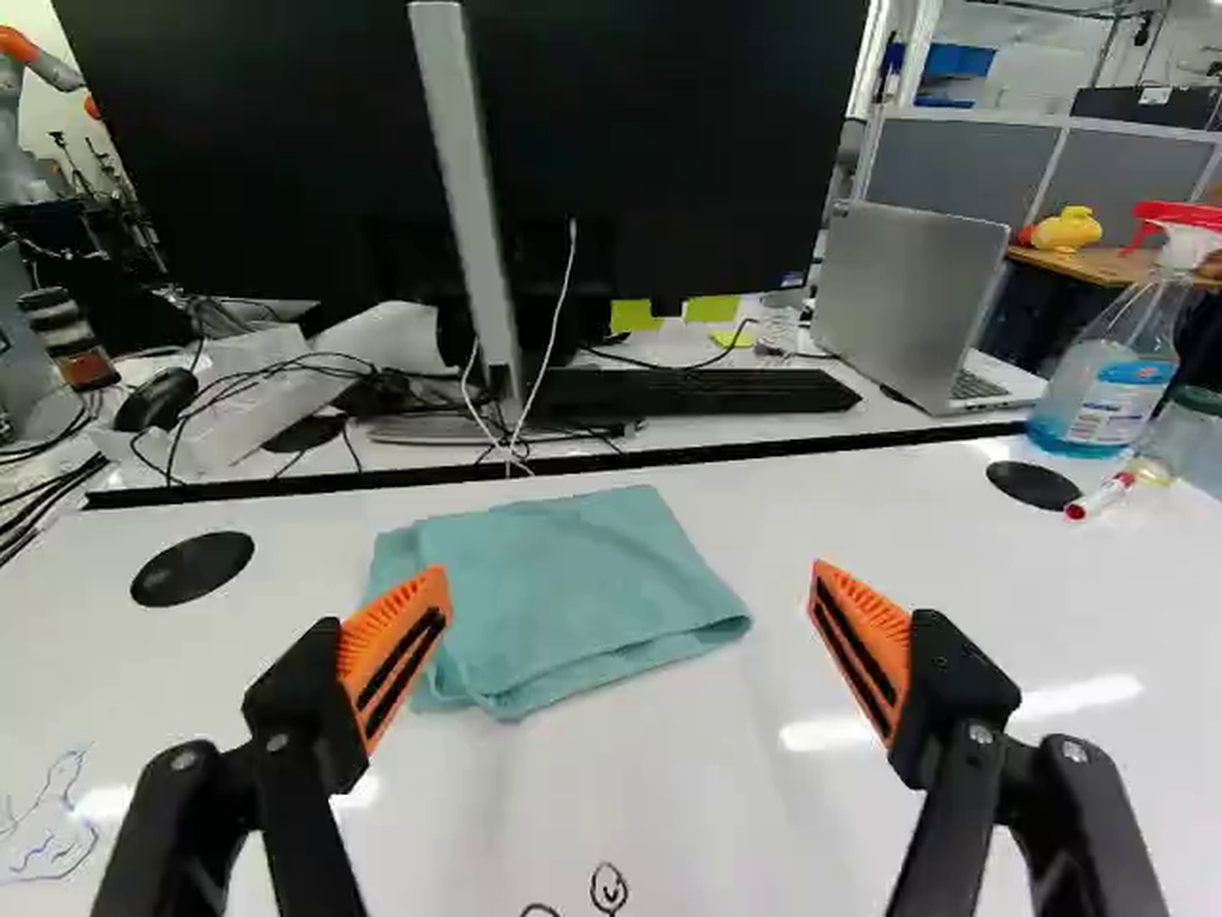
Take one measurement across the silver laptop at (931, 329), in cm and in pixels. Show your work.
True size ≈ 23.0 cm
Opposite edges: (920, 408), (949, 217)
Size in pixels = √((949 - 920)² + (408 - 217)²) = 193 px
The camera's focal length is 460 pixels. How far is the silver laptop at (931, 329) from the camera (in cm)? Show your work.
Distance = focal length · true size / size in pixels = 460 · 23.0 / 193 = 54.8 cm
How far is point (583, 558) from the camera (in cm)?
37.3
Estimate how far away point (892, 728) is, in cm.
12.2
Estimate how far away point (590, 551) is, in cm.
37.9
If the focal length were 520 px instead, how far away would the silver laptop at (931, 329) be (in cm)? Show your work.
Distance = focal length · true size / size in pixels = 520 · 23.0 / 193 = 62.0 cm
